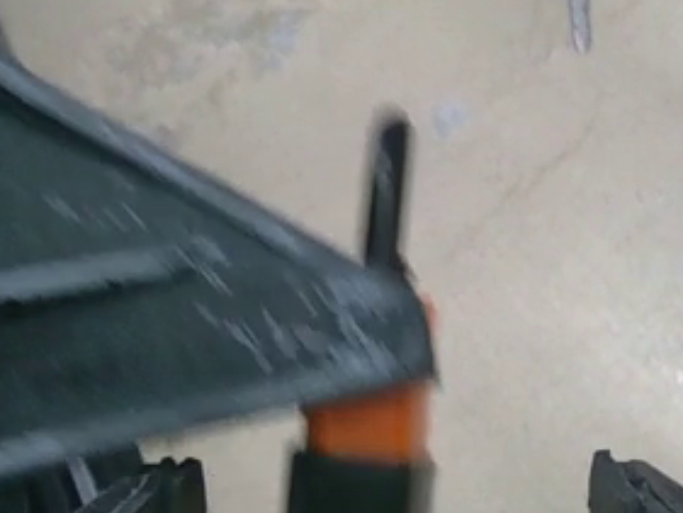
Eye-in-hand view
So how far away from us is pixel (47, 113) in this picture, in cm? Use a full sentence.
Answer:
In camera coordinates, pixel (47, 113) has a depth of 14.8 cm.
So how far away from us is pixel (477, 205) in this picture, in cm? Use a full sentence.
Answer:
In camera coordinates, pixel (477, 205) has a depth of 38.5 cm.
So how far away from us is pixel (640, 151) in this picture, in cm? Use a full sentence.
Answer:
In camera coordinates, pixel (640, 151) has a depth of 35.6 cm.
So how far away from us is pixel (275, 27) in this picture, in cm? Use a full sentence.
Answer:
In camera coordinates, pixel (275, 27) has a depth of 48.7 cm.
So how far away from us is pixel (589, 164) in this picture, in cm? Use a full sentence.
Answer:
In camera coordinates, pixel (589, 164) has a depth of 36.5 cm.
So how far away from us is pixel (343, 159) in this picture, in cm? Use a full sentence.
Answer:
In camera coordinates, pixel (343, 159) has a depth of 43.1 cm.
